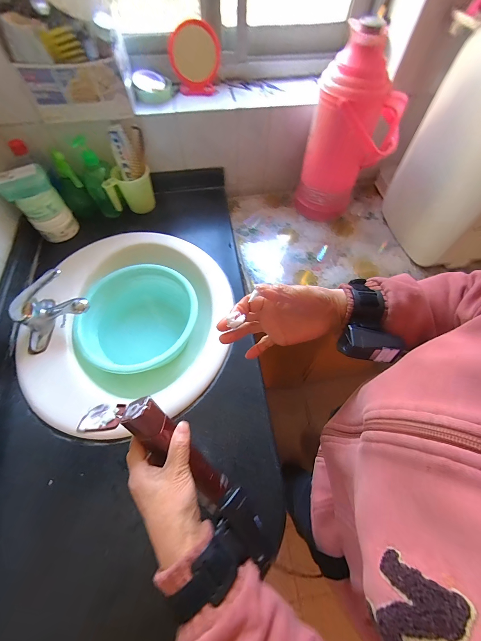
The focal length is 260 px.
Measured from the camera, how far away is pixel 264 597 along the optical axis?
23.8 centimetres

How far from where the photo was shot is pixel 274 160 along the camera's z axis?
71.5cm

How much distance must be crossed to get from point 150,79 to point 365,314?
76.3 centimetres

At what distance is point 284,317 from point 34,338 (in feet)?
1.633

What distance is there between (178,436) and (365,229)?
731 mm

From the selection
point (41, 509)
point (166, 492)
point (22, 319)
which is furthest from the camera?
point (22, 319)

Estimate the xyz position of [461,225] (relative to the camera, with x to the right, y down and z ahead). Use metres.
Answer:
(0.657, -0.282, 0.784)

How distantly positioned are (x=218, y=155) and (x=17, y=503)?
836 mm

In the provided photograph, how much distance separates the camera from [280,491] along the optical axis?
16.70 inches

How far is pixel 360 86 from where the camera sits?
51.5 centimetres

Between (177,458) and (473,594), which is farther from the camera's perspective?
(177,458)

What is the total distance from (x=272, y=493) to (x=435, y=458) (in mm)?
346

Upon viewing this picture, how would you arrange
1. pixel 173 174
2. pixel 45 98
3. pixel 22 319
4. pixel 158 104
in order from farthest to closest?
1. pixel 173 174
2. pixel 158 104
3. pixel 45 98
4. pixel 22 319

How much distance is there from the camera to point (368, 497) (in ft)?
0.601

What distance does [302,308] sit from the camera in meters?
0.307

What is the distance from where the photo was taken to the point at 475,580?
0.377ft

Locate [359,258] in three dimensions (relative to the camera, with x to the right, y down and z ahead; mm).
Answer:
(308, -159, 682)

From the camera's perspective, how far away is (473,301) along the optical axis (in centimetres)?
28.7

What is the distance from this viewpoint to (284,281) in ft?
2.172

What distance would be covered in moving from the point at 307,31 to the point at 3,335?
1.059 metres

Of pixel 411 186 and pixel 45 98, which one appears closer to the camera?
pixel 45 98

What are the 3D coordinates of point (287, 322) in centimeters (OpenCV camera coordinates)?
(5.9, 0.2, 33.2)
